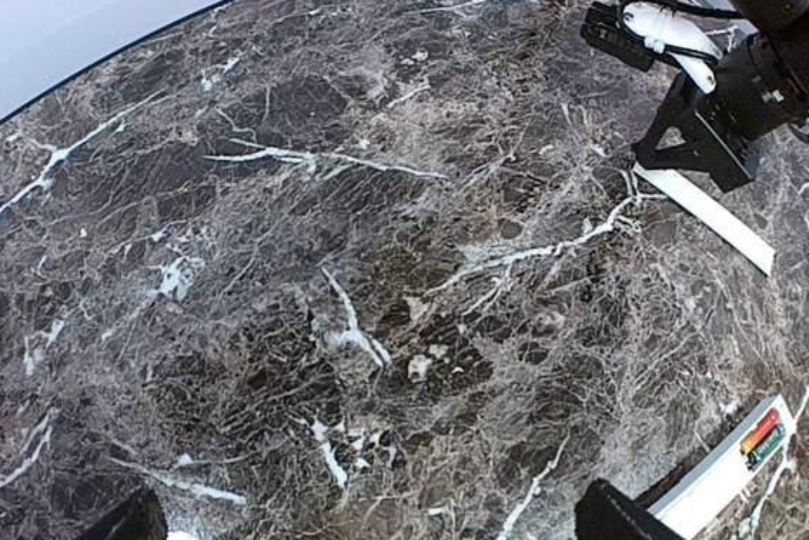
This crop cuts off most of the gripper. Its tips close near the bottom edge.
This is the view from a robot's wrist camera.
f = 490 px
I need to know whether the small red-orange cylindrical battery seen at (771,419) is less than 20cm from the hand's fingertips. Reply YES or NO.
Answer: NO
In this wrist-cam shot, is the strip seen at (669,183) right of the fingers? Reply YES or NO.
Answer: YES
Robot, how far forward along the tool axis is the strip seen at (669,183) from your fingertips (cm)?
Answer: about 26.9cm
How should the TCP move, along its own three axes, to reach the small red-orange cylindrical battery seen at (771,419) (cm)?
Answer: 26.9cm to the right, 10.4cm down, 11.0cm forward
